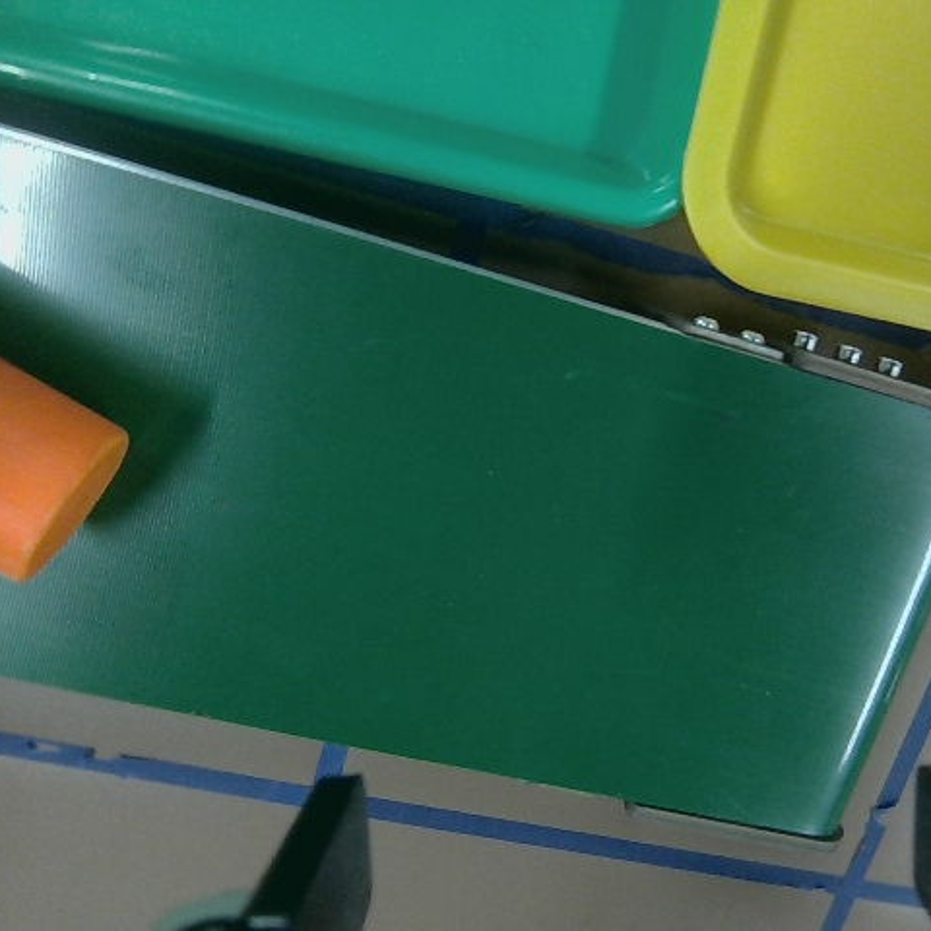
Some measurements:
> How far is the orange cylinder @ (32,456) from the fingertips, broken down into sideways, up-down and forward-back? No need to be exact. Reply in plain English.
Expressed in the hand's own frame, the displacement to the orange cylinder @ (32,456) is 142 mm left, 53 mm up and 64 mm forward.
